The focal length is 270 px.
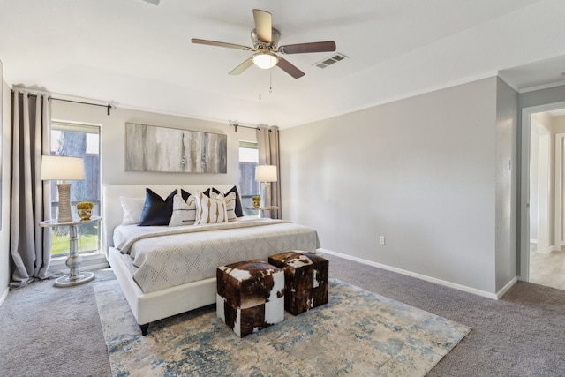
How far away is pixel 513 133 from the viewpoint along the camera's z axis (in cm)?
319

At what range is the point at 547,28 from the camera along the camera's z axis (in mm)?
2293

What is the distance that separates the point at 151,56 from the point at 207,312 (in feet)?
9.28

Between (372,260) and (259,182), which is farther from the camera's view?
(259,182)

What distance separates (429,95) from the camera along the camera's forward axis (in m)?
3.28

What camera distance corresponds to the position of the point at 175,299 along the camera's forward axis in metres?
2.23

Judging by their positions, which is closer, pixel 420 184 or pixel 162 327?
pixel 162 327

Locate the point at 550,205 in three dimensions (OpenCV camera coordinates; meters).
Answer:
(4.62, 0.29, 4.66)

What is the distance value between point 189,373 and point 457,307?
2.47 metres

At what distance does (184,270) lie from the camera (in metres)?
2.28

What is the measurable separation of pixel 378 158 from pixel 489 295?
2.01 m

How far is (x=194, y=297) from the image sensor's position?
92.0 inches

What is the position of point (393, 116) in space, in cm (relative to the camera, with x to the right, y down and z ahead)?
(150, -98, 365)

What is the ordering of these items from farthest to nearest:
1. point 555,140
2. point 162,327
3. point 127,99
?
point 555,140, point 127,99, point 162,327

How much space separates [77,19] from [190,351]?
115 inches

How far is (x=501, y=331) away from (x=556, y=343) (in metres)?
0.33

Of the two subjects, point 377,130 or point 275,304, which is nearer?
point 275,304

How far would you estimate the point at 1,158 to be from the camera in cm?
262

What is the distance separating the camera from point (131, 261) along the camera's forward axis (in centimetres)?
249

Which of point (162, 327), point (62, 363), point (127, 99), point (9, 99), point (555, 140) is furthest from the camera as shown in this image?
point (555, 140)

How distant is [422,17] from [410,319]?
2.69 meters

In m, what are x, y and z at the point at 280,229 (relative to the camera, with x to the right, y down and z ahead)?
(-0.03, 0.47, 3.12)

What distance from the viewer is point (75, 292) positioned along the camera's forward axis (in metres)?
2.96
